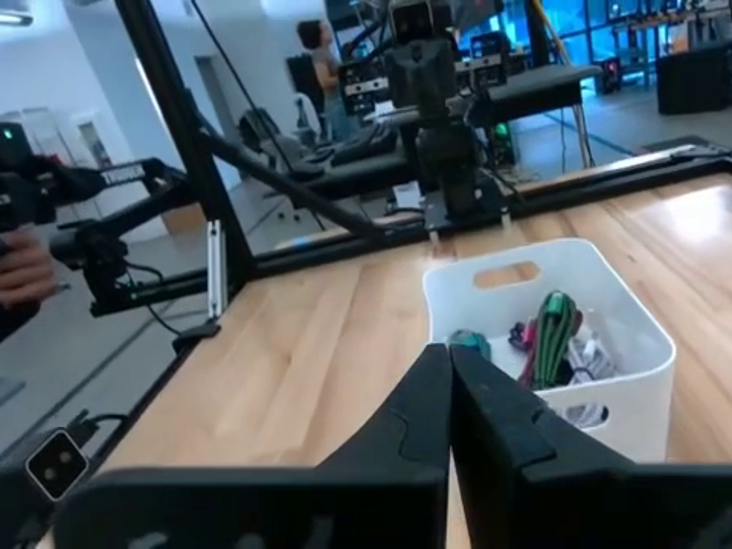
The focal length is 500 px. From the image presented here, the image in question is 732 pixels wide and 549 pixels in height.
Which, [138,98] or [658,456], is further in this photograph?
[138,98]

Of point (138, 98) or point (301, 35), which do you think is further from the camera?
point (138, 98)

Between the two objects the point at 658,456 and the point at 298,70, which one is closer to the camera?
the point at 658,456

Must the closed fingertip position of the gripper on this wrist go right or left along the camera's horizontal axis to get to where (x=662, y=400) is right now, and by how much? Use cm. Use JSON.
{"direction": "right", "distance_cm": 12.8}

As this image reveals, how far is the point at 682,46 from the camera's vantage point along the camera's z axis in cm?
420.0

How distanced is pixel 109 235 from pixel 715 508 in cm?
92.0

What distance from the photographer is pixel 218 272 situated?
73.0 centimetres

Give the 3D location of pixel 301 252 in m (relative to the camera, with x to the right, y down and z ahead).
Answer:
(-0.102, -0.035, 0.801)

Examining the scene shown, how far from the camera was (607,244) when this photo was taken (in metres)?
0.545

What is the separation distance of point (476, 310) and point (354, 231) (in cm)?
36.0

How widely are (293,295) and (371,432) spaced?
2.056 ft

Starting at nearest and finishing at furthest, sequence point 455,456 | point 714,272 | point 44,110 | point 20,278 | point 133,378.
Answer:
1. point 455,456
2. point 714,272
3. point 20,278
4. point 133,378
5. point 44,110

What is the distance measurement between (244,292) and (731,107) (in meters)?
5.165

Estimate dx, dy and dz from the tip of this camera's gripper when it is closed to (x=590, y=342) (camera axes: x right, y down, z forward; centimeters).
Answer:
(13.9, 2.8, 22.6)

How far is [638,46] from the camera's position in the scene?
4.485 meters

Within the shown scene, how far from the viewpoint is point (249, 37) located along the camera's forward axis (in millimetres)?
3975

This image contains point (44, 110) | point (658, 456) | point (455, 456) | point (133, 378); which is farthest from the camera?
point (44, 110)

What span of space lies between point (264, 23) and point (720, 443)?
14.215 ft

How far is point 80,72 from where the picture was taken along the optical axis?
414.2 cm

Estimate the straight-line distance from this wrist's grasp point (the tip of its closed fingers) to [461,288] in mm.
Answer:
309

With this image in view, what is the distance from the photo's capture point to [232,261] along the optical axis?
0.776 m

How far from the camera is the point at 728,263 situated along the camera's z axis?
0.434m

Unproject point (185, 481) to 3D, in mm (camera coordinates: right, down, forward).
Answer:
(-13, 14, 35)

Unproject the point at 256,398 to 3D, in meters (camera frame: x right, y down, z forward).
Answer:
(-0.100, 0.116, 0.468)

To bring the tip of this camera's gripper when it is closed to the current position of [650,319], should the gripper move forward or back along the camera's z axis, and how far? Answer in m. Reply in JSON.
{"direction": "forward", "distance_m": 0.155}

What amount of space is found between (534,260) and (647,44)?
206.10 inches

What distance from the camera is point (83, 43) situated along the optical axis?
13.528ft
